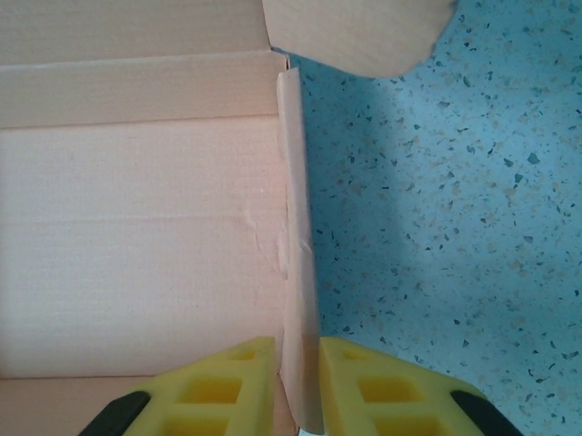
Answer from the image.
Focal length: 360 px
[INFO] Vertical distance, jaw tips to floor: 43 mm.
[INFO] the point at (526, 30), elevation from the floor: 0 mm.
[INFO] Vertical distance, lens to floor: 136 mm.
